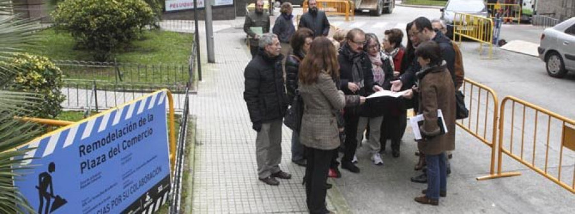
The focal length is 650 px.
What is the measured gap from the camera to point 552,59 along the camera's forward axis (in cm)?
1470

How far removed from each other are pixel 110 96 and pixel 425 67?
6.43 m

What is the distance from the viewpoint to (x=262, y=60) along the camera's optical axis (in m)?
6.54

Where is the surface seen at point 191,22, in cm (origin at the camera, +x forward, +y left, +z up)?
(2408, 352, 311)

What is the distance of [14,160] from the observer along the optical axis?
362 cm

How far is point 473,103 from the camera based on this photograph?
11.4 meters

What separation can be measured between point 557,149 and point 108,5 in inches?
359

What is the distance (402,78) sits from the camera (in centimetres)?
735

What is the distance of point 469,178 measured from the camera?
7.36m

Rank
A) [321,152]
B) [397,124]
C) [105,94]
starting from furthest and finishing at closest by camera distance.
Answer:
[105,94]
[397,124]
[321,152]

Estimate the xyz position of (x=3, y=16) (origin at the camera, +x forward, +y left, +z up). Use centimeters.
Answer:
(398, 173, 55)

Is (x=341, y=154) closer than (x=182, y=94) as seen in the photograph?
Yes

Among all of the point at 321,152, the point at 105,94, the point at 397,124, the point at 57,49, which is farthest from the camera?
the point at 57,49

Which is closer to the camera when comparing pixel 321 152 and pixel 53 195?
pixel 53 195

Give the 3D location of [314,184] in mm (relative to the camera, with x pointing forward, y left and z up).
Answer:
(6062, -252, -718)

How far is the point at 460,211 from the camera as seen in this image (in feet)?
21.1

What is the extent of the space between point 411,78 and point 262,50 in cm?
184

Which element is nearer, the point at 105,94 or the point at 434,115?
the point at 434,115

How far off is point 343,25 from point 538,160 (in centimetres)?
1944

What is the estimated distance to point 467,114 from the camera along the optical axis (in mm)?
7070

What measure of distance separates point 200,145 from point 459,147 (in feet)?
11.2

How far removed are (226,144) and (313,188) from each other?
2816mm

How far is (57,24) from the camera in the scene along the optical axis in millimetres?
13945
